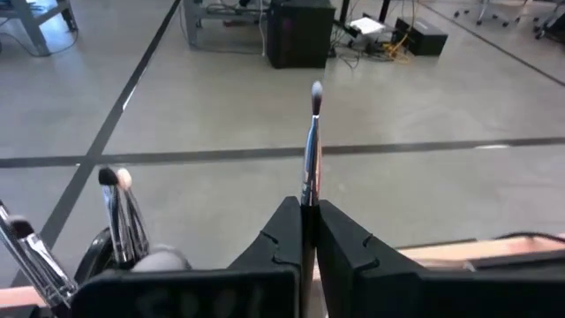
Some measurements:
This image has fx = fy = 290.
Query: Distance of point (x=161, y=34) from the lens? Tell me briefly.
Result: Somewhere near 2.70 m.
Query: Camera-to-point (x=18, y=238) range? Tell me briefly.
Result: 0.10 m.
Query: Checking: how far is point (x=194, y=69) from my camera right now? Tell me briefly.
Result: The depth is 2.23 m.
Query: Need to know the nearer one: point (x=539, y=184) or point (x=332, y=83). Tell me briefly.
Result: Point (x=539, y=184), by the look of it.
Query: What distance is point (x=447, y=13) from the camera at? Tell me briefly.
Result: 3.80 m from the camera.
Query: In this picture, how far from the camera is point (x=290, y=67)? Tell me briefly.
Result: Estimated at 2.34 m.
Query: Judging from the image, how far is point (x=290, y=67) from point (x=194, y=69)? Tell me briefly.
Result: Just about 0.76 m.
